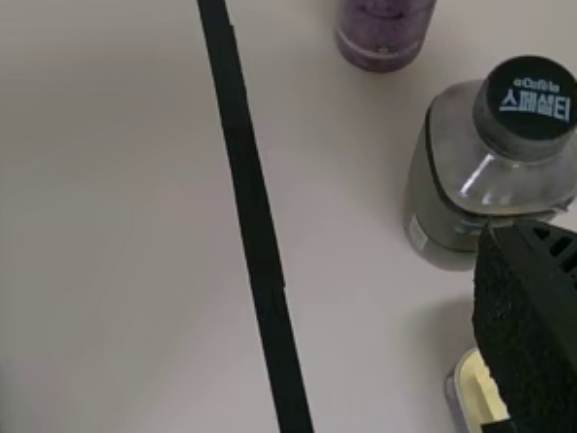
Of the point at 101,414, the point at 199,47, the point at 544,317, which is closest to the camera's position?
the point at 544,317

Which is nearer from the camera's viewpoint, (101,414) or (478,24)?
(101,414)

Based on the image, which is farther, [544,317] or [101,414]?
[101,414]

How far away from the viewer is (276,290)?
0.445m

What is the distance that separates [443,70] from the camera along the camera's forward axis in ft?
1.595

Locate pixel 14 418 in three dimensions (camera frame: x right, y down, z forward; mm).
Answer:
(-153, 113, 426)

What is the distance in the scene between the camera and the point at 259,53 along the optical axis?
0.492 m

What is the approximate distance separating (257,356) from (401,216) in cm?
11.8

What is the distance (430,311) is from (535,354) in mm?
355

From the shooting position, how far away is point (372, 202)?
46.0cm

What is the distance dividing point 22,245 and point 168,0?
187mm

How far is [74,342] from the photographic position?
438mm

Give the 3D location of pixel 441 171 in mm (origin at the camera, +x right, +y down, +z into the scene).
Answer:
(68, -20, 339)

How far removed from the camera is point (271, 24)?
49.9cm

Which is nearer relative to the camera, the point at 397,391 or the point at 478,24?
the point at 397,391

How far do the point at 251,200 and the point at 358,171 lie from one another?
0.067 meters

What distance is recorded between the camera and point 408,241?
17.87 inches

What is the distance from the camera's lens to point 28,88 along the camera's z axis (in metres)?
0.488

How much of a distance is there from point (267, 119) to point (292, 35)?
0.202 ft

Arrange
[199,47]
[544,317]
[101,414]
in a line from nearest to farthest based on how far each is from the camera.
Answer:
1. [544,317]
2. [101,414]
3. [199,47]

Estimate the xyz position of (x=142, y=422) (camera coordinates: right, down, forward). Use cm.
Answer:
(-8.1, 11.4, 42.4)

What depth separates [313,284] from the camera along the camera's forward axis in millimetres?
446

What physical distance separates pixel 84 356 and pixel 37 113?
159mm
